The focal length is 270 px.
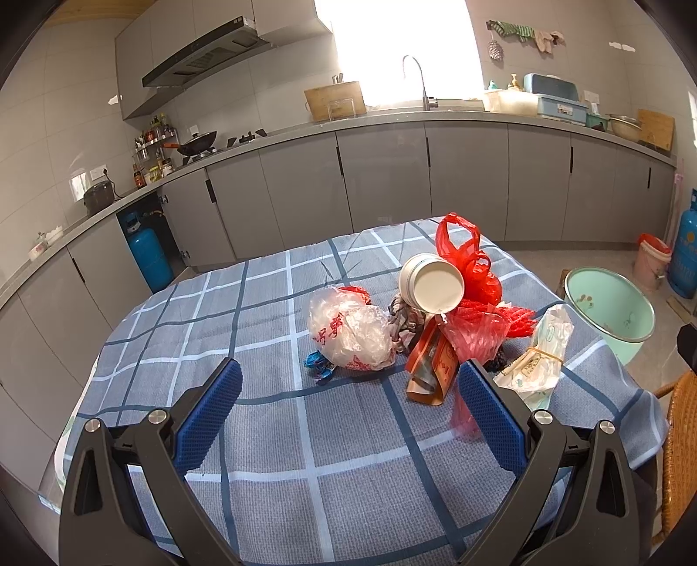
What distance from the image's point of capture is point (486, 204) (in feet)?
3.997

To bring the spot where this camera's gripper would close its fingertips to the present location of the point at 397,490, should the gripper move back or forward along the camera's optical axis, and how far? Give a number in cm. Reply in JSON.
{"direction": "forward", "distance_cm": 6.0}

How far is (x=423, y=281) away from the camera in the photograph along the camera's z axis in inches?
9.93

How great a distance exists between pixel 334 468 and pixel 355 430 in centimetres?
4.8

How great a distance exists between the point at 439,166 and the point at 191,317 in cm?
120.5

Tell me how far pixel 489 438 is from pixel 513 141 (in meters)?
1.408

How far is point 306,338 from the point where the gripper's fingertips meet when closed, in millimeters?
263

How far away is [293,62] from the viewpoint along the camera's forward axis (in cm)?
133.6

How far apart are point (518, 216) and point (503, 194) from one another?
159 millimetres

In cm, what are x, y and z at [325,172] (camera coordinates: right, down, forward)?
(-11.9, -57.4, 127.3)

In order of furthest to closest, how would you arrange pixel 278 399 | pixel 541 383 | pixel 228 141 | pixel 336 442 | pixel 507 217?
1. pixel 228 141
2. pixel 507 217
3. pixel 278 399
4. pixel 336 442
5. pixel 541 383

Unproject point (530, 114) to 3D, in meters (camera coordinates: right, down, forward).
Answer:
(0.905, -0.854, 0.901)

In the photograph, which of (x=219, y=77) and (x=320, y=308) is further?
(x=219, y=77)

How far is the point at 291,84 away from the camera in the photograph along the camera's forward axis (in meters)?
1.438

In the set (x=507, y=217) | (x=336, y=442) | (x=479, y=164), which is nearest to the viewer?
(x=336, y=442)

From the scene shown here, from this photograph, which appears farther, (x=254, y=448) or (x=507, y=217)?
(x=507, y=217)

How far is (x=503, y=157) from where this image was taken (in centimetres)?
105.2

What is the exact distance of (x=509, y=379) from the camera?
0.701 feet

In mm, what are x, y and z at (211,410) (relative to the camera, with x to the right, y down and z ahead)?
(-49, 44, 78)

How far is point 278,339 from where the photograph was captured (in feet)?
1.281

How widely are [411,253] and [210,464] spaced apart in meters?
0.497

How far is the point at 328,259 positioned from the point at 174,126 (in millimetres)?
2287

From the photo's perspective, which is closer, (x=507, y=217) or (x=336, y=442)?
(x=336, y=442)

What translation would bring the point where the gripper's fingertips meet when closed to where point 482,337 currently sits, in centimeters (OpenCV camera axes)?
(12.6, 1.4, 10.0)

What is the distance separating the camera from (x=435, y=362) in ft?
0.849

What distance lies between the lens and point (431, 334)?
285 millimetres

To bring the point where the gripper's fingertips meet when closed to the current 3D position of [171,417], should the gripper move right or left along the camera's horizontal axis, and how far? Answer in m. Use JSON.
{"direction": "left", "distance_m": 0.054}
